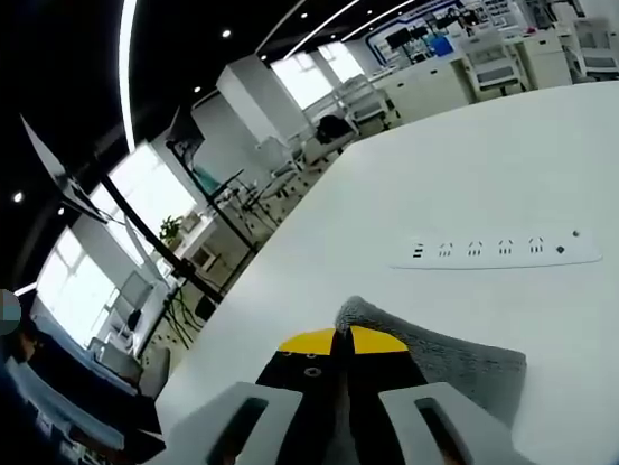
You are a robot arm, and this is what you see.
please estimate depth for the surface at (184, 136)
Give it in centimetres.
154.0 centimetres

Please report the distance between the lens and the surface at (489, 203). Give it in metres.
0.278 metres

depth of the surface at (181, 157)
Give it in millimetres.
1665 millimetres

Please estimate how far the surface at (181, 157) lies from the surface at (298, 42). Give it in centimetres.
488.6 centimetres

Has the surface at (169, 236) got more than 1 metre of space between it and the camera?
Yes

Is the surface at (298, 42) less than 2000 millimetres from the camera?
No

